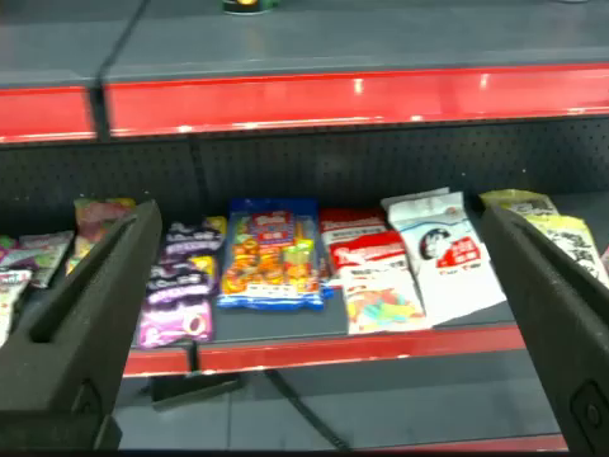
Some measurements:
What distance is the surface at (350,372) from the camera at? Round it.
Roughly 99cm.
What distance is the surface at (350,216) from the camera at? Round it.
Roughly 79cm.
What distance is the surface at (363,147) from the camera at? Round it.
Roughly 74cm.
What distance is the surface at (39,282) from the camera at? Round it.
Roughly 69cm.
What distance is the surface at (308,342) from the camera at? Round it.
Roughly 62cm.
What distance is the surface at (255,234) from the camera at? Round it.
Roughly 71cm.
